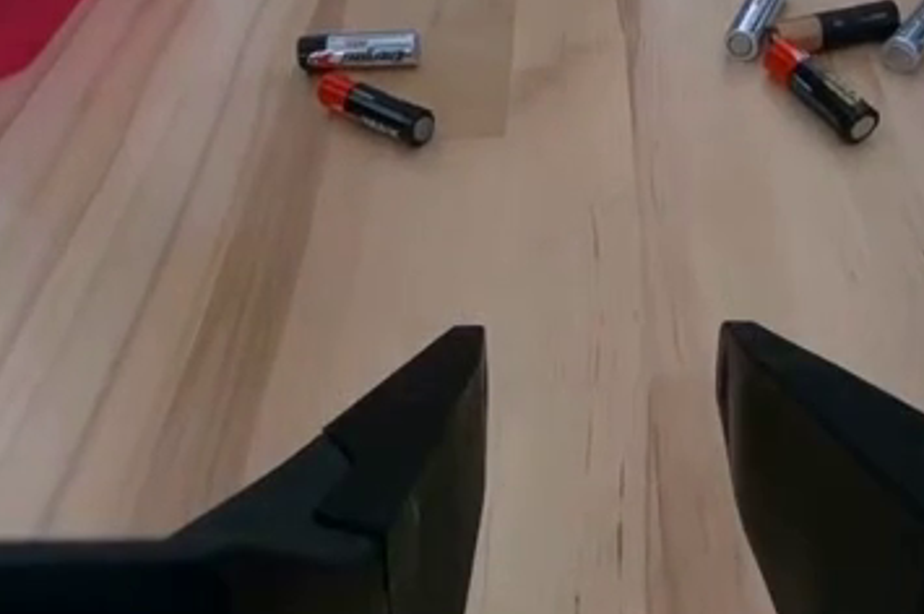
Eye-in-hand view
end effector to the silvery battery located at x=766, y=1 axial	9.7 inches
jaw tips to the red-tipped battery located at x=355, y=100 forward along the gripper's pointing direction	8.5 inches
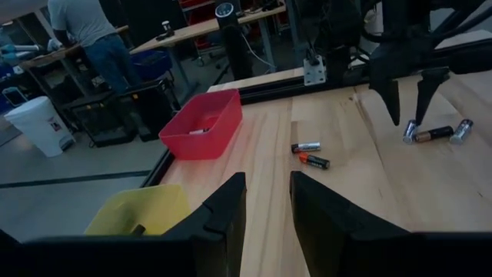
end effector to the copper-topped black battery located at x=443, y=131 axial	9.9 inches
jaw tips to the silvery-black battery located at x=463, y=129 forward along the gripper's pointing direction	9.6 inches
